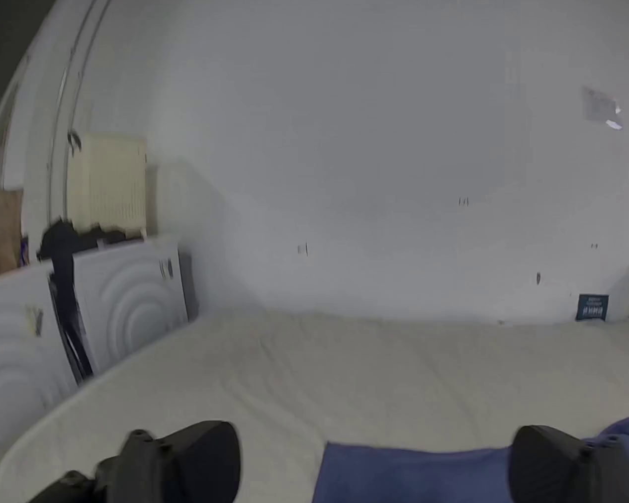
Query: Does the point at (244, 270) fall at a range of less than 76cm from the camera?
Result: no
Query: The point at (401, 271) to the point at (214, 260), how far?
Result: 88.2cm
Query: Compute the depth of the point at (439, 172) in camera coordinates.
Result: 97.9cm
